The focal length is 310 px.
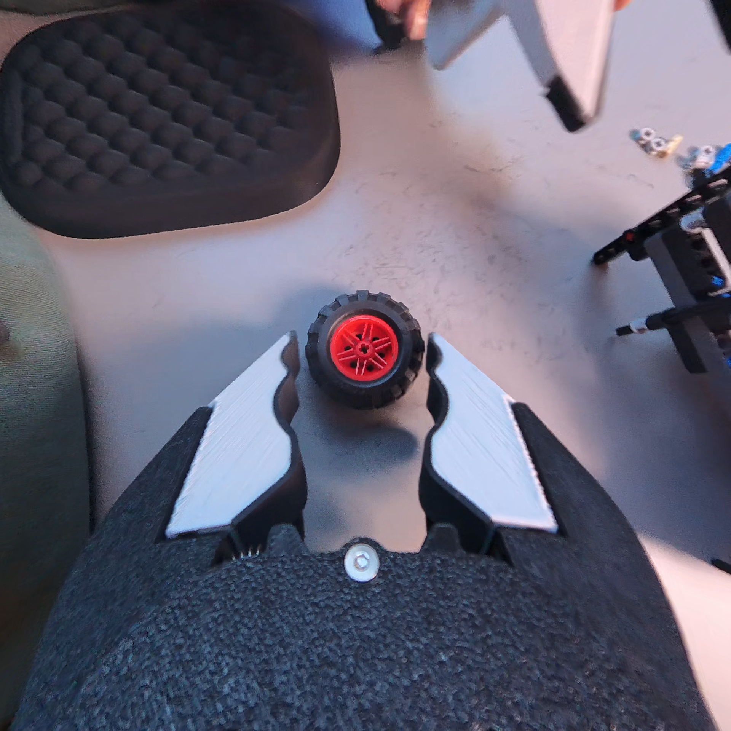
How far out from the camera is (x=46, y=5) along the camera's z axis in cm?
17.2

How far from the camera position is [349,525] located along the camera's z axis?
0.497ft

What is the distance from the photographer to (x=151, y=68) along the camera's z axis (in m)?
0.165

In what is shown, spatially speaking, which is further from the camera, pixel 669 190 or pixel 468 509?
pixel 669 190

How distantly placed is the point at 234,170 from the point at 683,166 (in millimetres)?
249

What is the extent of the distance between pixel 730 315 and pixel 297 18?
10.01 inches

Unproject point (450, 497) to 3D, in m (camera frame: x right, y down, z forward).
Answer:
(0.019, 0.029, 0.068)

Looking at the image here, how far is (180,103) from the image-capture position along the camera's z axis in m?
0.162

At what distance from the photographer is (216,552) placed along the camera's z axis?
0.186 feet

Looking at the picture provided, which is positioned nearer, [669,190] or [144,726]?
[144,726]

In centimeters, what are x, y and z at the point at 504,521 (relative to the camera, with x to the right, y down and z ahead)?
(2.8, 3.1, 6.2)

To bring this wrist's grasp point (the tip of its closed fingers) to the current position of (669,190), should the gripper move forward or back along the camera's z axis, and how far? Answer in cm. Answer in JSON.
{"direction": "forward", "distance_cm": 2.1}

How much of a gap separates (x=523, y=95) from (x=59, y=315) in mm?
290

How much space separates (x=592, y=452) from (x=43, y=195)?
0.308 meters

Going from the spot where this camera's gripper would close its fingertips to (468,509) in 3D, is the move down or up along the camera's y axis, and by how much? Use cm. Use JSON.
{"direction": "down", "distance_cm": 4.5}

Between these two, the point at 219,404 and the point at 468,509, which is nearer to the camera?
the point at 468,509

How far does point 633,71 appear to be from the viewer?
0.603 ft

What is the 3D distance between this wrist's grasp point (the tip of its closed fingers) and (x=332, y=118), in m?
0.124

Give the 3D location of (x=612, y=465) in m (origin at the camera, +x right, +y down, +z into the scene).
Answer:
(0.124, 0.050, 0.154)

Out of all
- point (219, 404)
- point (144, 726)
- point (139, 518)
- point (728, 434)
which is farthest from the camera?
point (728, 434)

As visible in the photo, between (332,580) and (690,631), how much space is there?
203 millimetres

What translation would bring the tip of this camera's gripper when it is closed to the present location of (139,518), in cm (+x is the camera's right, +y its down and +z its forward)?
(-4.6, 4.5, -9.1)

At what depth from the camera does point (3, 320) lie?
137mm

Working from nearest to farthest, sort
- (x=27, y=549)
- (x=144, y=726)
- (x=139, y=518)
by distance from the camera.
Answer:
(x=144, y=726), (x=139, y=518), (x=27, y=549)

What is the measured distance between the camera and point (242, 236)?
0.567 ft

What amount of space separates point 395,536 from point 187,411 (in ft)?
0.405

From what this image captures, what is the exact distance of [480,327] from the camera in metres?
0.164
